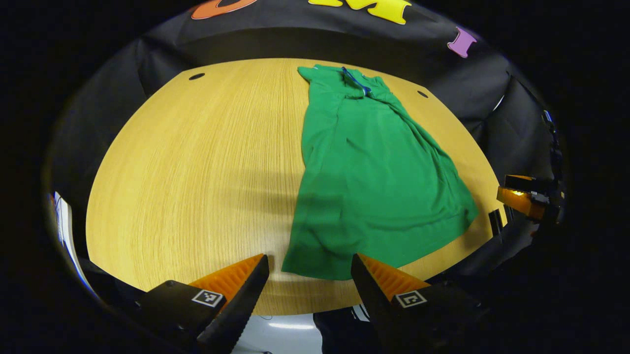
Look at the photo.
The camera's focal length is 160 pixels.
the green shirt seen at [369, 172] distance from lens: 201 mm
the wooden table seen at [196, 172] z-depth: 165 mm
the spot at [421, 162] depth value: 227 mm
